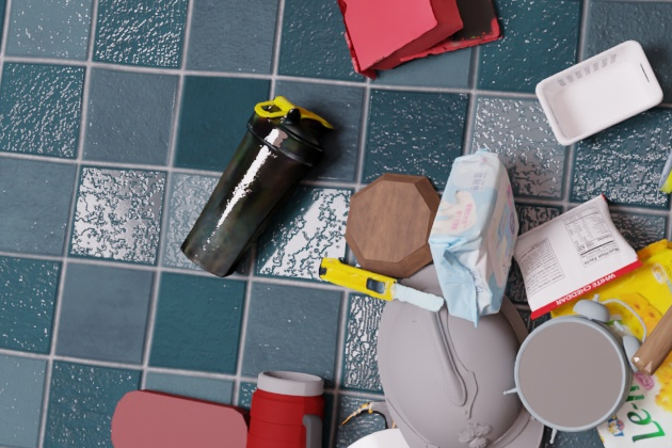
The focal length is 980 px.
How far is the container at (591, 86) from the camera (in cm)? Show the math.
Opposite edges: (546, 116), (651, 68)
Actual span across the line of sight: about 13.4 cm
Span in pixels = sqrt((651 - 546)^2 + (116 - 68)^2) = 115 px
Distance = focal length * actual span / span in pixels = 980 * 13.4 / 115 = 114.2 cm
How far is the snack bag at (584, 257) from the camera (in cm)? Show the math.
Opposite edges: (527, 300), (633, 247)
Actual span across the line of sight: about 13.2 cm
Span in pixels = sqrt((633 - 527)^2 + (300 - 247)^2) = 119 px
Distance = focal length * actual span / span in pixels = 980 * 13.2 / 119 = 108.7 cm
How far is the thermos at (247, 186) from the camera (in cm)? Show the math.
Opposite edges: (301, 107), (213, 273)
Actual span across the line of sight: about 22.4 cm
Span in pixels = sqrt((301 - 213)^2 + (273 - 107)^2) = 188 px
Distance = focal length * actual span / span in pixels = 980 * 22.4 / 188 = 116.8 cm
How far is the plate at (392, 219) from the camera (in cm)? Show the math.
Opposite edges: (393, 173), (394, 277)
Actual span across the line of sight: about 12.4 cm
Span in pixels = sqrt((394 - 393)^2 + (277 - 173)^2) = 104 px
Distance = focal length * actual span / span in pixels = 980 * 12.4 / 104 = 116.8 cm
